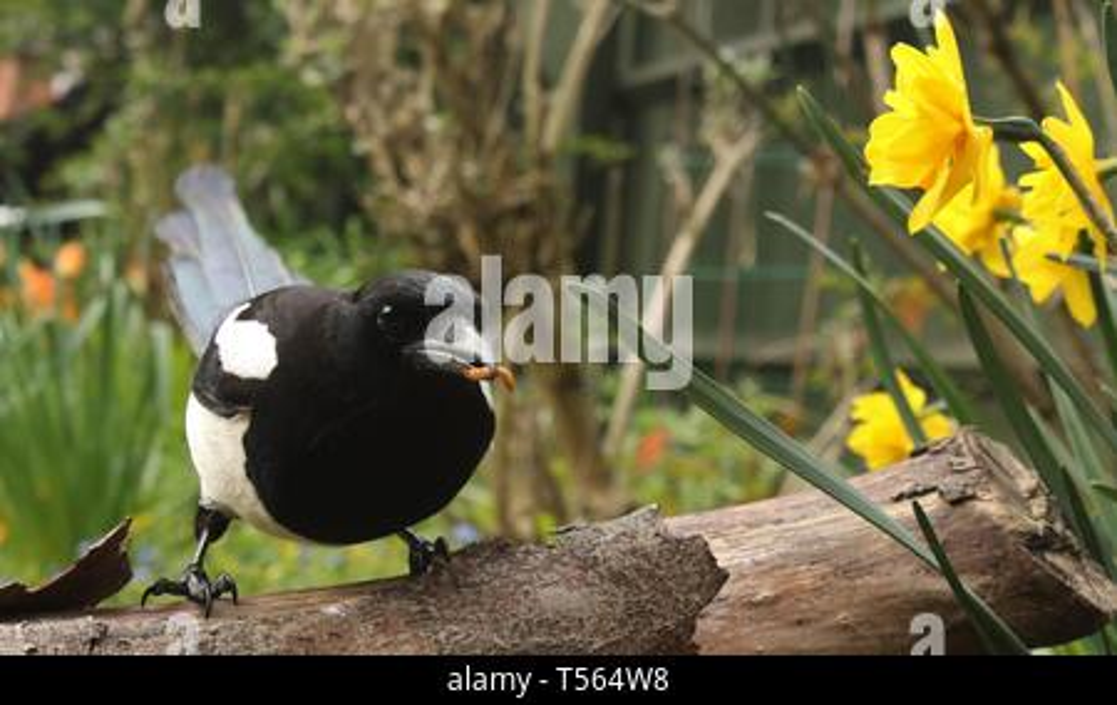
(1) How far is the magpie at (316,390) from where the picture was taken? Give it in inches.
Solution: 40.1 in
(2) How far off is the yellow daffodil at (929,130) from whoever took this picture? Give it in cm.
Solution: 99.7 cm
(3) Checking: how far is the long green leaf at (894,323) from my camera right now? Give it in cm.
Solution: 114.2 cm
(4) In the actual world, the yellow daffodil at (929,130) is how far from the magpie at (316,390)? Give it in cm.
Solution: 27.3 cm
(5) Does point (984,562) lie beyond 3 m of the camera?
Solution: No
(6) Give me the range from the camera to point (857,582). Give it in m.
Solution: 1.067 m
